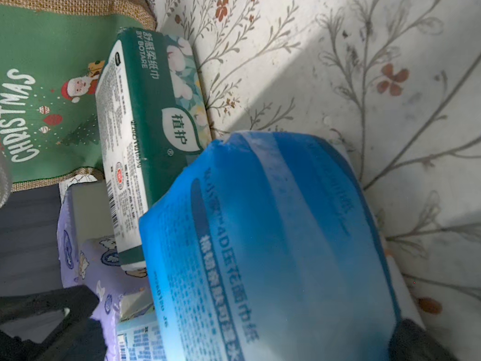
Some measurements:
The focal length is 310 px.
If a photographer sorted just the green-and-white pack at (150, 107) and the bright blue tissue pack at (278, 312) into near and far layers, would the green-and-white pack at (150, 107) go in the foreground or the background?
the background
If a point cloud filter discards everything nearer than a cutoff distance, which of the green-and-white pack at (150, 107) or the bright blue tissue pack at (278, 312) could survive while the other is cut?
the green-and-white pack
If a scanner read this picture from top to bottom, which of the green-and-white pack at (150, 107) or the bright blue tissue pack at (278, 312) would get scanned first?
the green-and-white pack
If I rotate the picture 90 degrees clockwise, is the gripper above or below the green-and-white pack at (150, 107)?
below
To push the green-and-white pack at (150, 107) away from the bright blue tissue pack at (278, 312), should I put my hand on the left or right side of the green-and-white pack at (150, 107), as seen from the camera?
right
